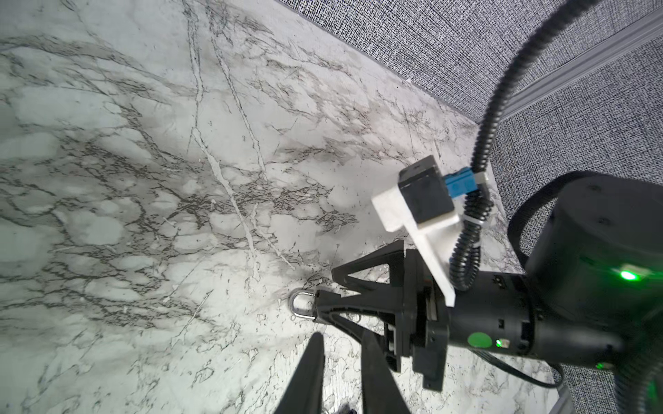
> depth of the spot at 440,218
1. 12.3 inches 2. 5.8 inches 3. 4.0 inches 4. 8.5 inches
2.
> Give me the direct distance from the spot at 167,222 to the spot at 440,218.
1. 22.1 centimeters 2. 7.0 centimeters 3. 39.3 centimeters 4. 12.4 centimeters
1.
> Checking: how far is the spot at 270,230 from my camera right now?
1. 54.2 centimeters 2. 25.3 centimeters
2.
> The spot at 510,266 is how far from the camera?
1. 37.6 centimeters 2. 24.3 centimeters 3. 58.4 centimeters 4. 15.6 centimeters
3.
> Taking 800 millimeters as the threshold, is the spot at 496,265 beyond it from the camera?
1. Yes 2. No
2.
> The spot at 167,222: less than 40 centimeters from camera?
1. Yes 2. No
1.
